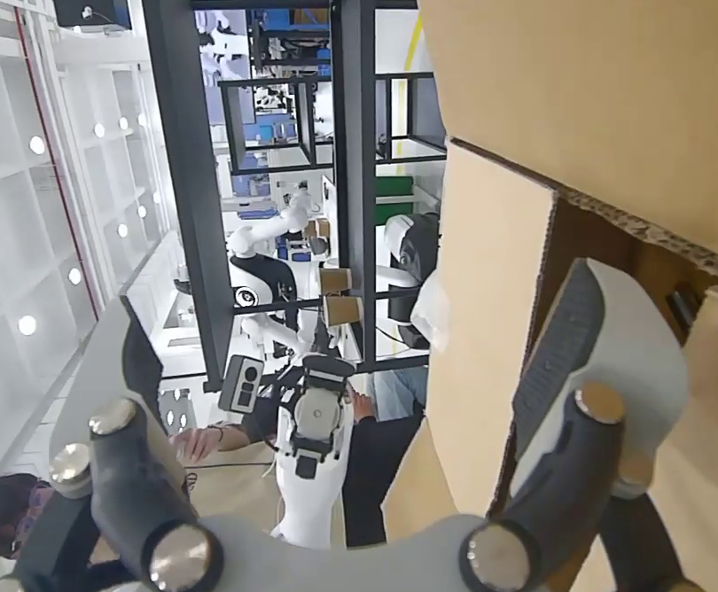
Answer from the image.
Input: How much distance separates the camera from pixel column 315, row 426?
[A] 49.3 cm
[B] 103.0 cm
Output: [A]
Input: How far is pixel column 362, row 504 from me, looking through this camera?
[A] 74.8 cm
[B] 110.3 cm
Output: [B]
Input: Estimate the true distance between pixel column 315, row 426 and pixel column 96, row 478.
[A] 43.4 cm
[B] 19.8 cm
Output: [A]
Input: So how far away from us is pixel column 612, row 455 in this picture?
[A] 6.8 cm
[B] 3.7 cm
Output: [A]
